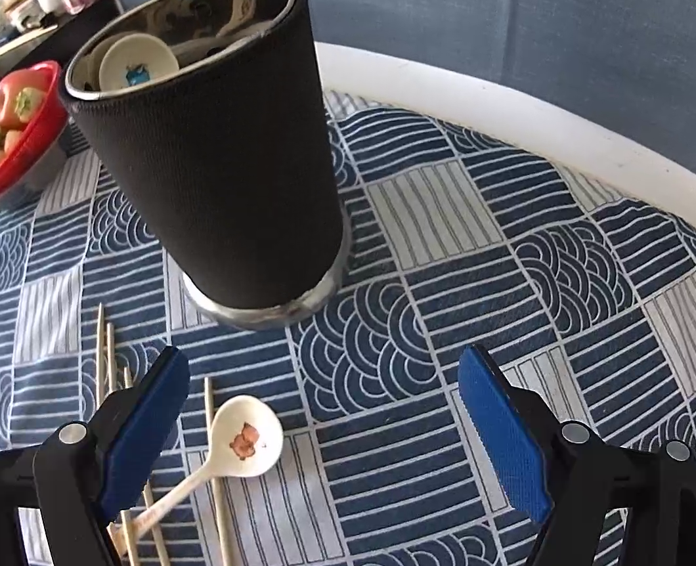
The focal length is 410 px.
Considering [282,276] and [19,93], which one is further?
[19,93]

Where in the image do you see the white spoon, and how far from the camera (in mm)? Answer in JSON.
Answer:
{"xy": [248, 438], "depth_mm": 200}

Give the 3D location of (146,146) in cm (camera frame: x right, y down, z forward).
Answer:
(-6.6, -4.4, 11.6)

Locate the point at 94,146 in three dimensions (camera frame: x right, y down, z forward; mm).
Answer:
(-94, -50, 124)

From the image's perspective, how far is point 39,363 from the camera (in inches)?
8.83

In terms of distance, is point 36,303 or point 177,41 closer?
point 177,41

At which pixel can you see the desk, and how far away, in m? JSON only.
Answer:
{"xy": [614, 268], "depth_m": 0.228}

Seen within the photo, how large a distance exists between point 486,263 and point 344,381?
112 mm

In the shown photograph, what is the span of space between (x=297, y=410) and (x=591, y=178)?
26.5cm

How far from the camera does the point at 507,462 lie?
0.277 feet

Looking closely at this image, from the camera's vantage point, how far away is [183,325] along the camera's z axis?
23.6cm

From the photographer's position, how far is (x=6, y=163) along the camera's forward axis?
240 mm

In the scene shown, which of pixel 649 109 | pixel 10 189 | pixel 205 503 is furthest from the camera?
pixel 10 189

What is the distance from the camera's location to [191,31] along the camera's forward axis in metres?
0.16

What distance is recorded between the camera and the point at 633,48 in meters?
0.20

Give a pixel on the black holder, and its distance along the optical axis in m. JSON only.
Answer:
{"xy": [222, 175], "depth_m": 0.136}

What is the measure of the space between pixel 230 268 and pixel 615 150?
0.32 m

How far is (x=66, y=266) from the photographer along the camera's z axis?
10.48 inches

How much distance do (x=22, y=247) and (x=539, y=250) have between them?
420 mm

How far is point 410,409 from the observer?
0.20m
